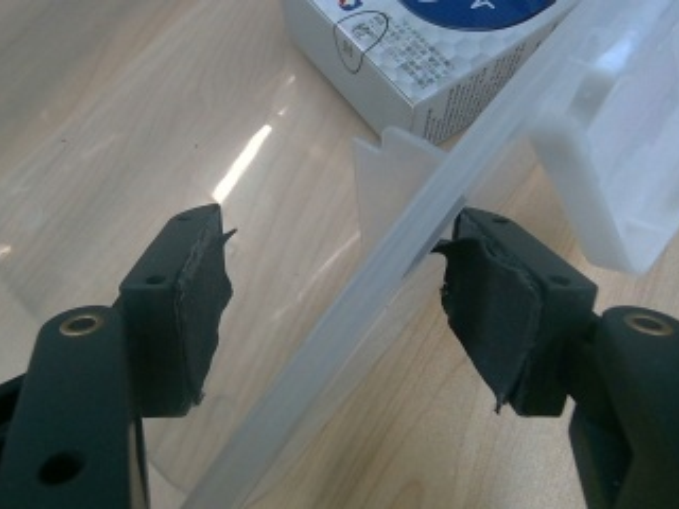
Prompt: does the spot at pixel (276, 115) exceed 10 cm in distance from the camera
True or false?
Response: True.

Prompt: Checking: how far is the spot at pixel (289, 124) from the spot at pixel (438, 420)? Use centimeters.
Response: 13.4

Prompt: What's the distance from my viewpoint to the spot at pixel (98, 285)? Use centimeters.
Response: 18.0

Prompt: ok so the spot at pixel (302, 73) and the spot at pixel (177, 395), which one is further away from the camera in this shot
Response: spot at pixel (302, 73)

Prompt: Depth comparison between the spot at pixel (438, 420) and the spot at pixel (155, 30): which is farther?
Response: spot at pixel (155, 30)

